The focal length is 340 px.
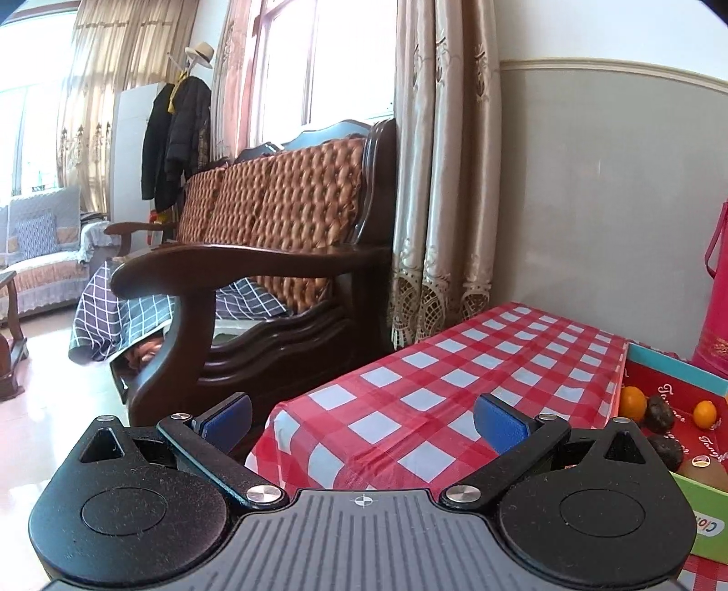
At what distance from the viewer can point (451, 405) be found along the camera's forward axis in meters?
0.30

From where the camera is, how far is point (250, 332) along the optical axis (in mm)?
654

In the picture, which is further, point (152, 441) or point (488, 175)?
point (488, 175)

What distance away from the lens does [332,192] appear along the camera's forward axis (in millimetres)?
804

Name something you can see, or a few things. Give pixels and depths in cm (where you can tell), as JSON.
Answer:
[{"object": "open box", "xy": [674, 363]}, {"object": "table", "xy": [455, 377], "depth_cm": 34.9}, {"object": "small sticker", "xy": [700, 461]}]

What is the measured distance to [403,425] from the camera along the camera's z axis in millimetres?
269

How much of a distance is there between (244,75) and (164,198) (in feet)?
2.96

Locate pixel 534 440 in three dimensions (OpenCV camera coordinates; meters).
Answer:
(0.046, 0.034, 0.079)

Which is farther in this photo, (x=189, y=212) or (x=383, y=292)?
(x=189, y=212)

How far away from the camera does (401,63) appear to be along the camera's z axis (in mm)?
641

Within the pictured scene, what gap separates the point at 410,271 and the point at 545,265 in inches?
11.08

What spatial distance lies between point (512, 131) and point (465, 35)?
0.786 feet

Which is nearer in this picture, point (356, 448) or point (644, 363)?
point (356, 448)

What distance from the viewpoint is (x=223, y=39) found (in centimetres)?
139.9

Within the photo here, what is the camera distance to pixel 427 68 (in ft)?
1.80

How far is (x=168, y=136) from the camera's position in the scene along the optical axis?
161.4 centimetres

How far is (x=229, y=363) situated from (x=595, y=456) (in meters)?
0.61

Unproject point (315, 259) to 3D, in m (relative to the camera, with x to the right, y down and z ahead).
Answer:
(-0.088, -0.101, 0.615)
